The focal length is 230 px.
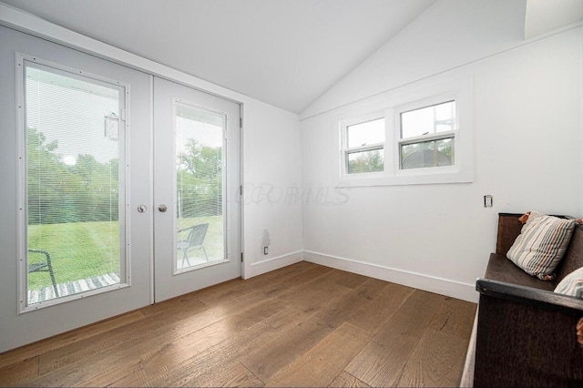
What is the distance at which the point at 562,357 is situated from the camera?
78cm

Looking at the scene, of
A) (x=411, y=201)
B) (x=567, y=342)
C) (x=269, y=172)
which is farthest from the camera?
(x=269, y=172)

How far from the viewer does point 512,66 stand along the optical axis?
77.7 inches

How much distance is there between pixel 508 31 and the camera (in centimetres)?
198

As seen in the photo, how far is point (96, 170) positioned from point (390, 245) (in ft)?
10.0

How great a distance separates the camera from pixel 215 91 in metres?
2.63

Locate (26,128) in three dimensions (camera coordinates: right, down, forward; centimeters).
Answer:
(-190, -47, 163)

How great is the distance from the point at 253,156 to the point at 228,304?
1.80m

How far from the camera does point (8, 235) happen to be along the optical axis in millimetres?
1561

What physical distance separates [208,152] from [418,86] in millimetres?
2455

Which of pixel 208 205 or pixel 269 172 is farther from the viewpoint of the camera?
pixel 269 172

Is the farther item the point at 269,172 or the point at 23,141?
the point at 269,172

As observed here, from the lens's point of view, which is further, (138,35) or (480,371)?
(138,35)

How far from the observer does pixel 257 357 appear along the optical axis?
4.82ft

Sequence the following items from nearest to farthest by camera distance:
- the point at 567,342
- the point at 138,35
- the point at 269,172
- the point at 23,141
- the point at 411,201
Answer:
the point at 567,342 → the point at 23,141 → the point at 138,35 → the point at 411,201 → the point at 269,172

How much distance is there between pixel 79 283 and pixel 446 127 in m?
3.65

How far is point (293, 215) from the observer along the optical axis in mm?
3570

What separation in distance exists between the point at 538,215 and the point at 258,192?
2.73 meters

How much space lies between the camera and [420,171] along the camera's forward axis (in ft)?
8.25

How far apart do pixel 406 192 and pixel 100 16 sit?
3176 millimetres

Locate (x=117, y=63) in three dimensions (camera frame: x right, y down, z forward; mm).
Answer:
(-1547, -1165, 2021)

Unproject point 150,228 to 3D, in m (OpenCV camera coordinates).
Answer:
(-1.36, 0.33, 2.19)

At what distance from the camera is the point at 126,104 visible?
207cm
